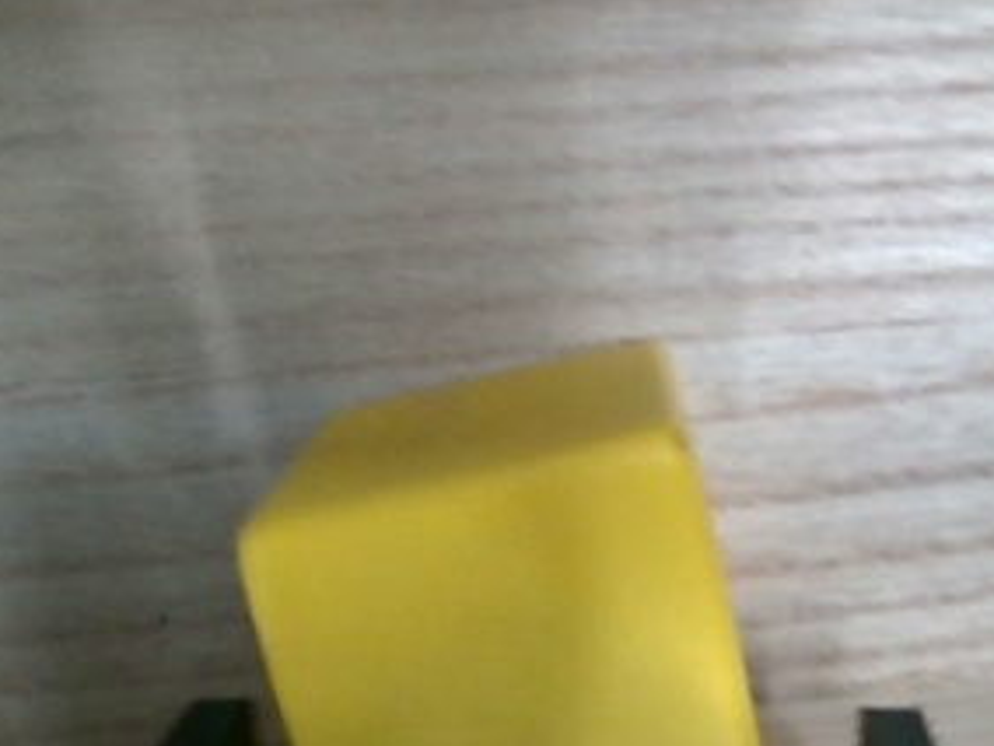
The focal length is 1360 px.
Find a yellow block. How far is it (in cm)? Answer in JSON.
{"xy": [481, 565], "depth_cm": 14.1}
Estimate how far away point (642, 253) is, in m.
0.186
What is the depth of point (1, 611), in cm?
18.9
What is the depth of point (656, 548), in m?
0.141
